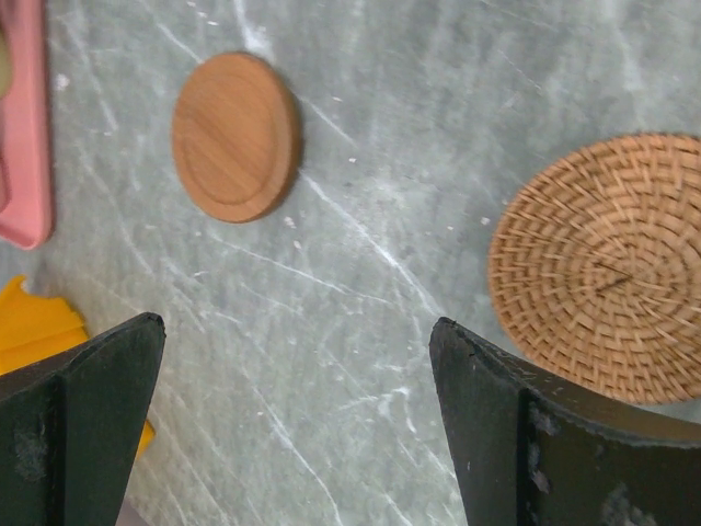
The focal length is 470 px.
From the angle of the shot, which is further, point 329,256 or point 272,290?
point 272,290

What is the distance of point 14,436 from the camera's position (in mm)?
72

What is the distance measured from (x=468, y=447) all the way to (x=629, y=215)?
11.0 centimetres

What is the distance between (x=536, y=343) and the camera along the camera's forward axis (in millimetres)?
197

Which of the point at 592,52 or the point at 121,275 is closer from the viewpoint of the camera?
the point at 592,52

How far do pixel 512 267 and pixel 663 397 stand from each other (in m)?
0.07

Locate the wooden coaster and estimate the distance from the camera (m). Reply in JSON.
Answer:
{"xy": [237, 136], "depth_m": 0.250}

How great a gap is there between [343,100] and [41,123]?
0.841ft

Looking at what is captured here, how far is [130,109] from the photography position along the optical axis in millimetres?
297

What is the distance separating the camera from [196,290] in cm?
30.0

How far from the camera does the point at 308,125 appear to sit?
235 millimetres

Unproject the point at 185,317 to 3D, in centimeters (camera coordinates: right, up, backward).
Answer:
(-11.1, -3.7, -31.0)

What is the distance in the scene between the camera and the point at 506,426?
91 mm

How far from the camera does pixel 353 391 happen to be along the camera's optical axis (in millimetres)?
255

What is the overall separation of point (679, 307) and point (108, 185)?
332 mm

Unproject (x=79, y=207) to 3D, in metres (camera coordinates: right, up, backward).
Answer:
(-0.209, 0.043, -0.348)

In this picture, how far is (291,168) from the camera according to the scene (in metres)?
0.24

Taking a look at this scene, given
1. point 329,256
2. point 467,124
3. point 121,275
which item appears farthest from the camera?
point 121,275
